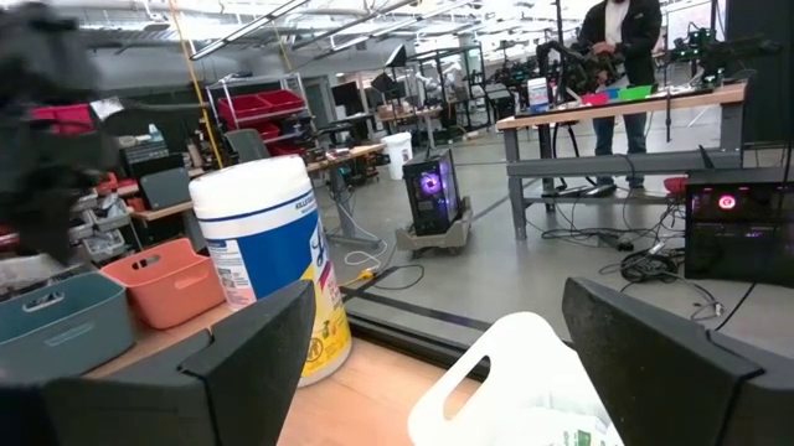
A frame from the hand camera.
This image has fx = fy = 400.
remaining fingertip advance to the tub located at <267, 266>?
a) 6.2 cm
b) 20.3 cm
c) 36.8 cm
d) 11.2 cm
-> b) 20.3 cm
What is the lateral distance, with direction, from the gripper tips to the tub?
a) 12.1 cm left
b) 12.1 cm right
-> a) 12.1 cm left
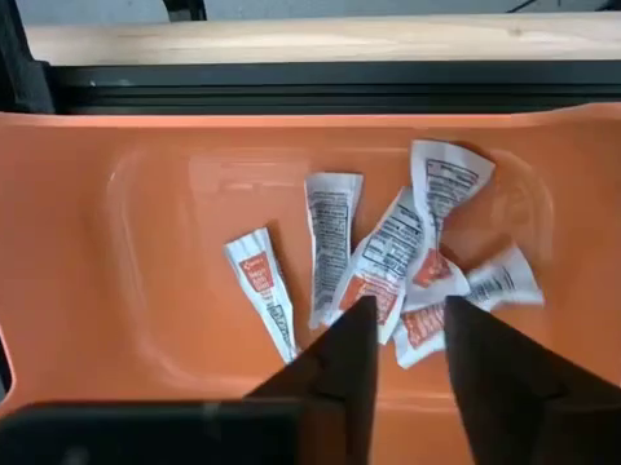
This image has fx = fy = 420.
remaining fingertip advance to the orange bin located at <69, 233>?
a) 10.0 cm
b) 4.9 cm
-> b) 4.9 cm
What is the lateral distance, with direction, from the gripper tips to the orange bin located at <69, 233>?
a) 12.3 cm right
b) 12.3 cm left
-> b) 12.3 cm left
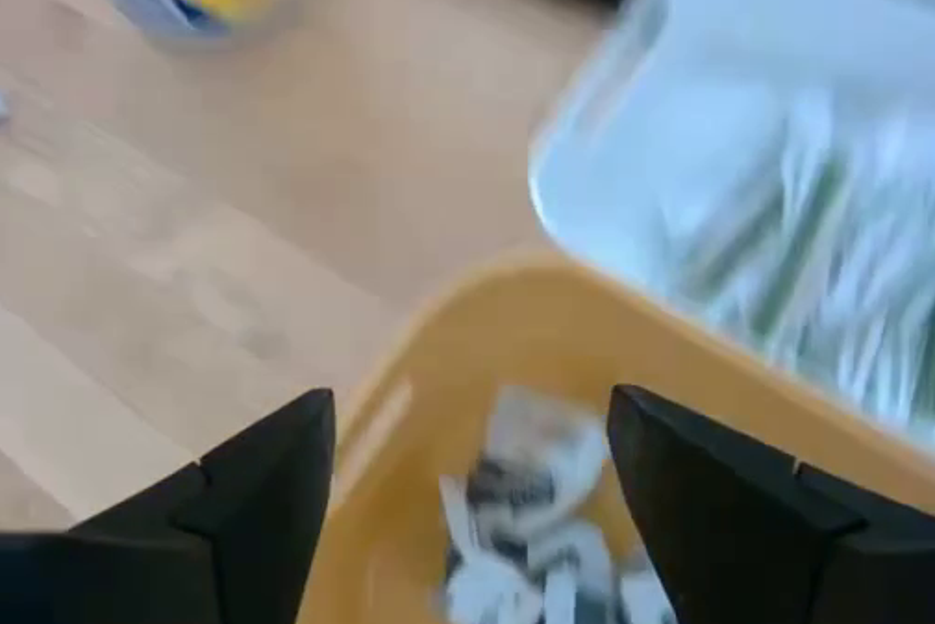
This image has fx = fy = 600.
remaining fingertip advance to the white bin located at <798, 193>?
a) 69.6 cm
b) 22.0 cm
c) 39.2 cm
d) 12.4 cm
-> d) 12.4 cm
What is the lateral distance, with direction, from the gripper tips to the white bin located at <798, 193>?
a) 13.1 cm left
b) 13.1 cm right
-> b) 13.1 cm right
